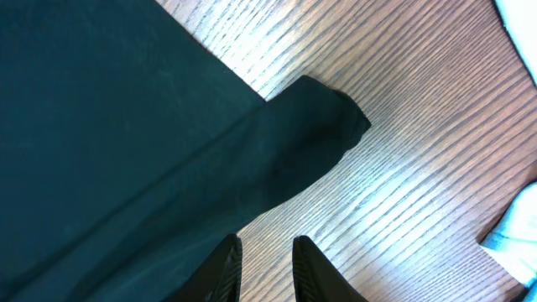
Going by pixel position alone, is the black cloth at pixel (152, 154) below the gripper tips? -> no
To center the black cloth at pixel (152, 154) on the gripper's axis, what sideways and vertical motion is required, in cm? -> 10.6 cm left, then 3.7 cm down
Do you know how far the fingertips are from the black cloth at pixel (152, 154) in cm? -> 19.1 cm
